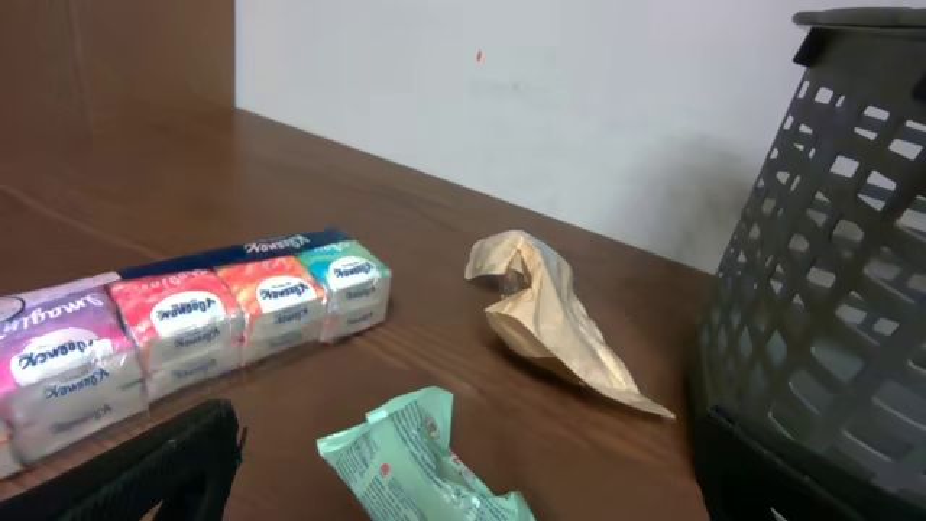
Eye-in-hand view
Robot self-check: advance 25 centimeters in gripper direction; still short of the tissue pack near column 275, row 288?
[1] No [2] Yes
1
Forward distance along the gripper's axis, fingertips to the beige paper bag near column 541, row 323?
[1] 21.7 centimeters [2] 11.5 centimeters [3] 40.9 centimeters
1
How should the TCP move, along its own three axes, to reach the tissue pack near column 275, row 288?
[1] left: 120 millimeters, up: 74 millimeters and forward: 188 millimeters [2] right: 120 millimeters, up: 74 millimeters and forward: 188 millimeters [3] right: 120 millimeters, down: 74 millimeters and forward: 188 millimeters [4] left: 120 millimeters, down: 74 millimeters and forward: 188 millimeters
4
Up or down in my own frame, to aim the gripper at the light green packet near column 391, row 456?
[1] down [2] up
1
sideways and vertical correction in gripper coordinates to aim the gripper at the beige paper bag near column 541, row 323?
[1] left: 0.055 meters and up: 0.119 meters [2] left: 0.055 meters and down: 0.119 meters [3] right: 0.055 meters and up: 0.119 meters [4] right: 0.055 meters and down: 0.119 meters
4
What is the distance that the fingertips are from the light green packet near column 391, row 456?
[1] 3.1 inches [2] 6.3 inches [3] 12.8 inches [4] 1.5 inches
2
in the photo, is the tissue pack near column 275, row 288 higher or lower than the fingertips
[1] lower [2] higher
2
